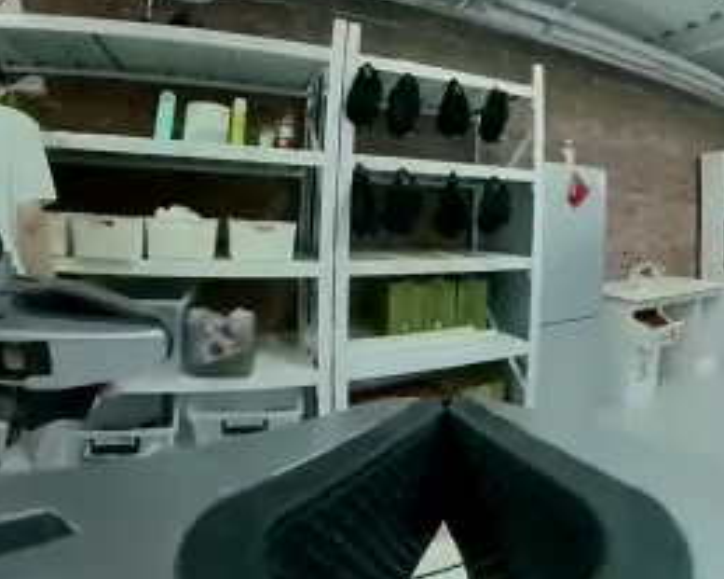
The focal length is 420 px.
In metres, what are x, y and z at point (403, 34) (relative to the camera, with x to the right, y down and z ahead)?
(0.213, -1.532, 2.259)

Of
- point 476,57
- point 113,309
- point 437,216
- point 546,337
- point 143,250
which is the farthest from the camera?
point 476,57

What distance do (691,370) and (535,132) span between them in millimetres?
2343

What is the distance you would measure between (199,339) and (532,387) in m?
1.53

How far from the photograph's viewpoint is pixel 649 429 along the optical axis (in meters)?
2.12

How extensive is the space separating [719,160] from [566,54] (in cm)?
195.5

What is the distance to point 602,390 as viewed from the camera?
259.4 cm

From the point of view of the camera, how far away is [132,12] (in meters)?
1.84

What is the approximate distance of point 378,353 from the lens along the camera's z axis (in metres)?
1.87

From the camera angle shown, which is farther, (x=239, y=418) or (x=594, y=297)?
(x=594, y=297)

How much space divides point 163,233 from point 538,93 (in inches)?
69.75

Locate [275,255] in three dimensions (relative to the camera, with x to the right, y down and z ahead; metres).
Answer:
(-0.333, -0.123, 1.645)

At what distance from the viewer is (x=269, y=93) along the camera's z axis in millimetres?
2133

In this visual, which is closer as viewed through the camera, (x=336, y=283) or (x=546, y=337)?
(x=336, y=283)

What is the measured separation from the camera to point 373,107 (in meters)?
1.56

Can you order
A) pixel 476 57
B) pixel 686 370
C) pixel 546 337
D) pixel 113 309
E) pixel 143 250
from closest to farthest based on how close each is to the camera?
1. pixel 113 309
2. pixel 143 250
3. pixel 546 337
4. pixel 476 57
5. pixel 686 370

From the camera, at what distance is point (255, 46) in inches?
57.69

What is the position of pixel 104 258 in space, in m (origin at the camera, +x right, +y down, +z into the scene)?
(-0.923, -0.078, 1.463)

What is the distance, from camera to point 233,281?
2.22 m

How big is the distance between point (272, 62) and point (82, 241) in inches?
39.94

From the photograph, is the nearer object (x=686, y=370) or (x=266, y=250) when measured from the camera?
(x=266, y=250)

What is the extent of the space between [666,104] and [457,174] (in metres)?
2.89

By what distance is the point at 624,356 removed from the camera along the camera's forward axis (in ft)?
8.02
